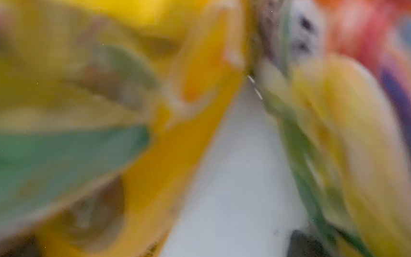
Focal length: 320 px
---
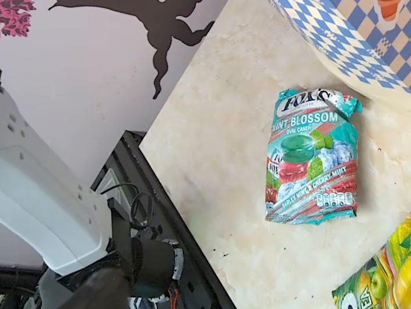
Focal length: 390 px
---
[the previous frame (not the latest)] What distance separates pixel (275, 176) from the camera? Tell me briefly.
119 millimeters, roughly.
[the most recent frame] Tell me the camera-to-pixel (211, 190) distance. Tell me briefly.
595 millimeters or so.
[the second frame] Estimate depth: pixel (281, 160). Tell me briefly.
The camera is 456 millimeters from pixel (281, 160).
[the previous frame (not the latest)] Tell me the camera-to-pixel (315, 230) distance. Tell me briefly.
108 millimeters, roughly.
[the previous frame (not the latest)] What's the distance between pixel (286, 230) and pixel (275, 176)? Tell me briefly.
~18 millimeters
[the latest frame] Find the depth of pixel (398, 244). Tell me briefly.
It's about 329 millimeters away.
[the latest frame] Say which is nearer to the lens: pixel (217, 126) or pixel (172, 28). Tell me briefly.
Pretty sure it's pixel (217, 126).
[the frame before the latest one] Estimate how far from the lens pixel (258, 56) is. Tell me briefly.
Maybe 93 millimeters.
